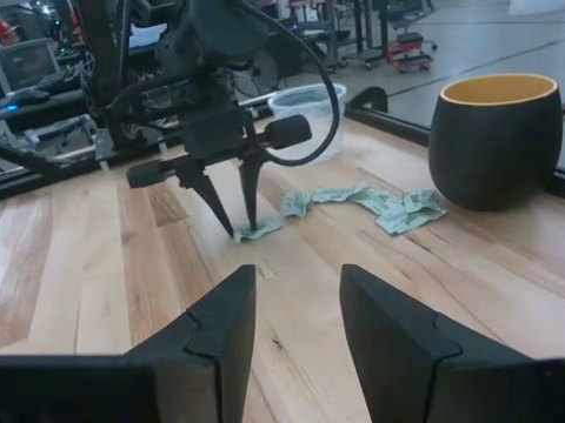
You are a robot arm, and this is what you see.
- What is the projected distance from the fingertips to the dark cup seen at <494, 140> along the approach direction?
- Roughly 8 in
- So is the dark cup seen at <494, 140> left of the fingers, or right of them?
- Right
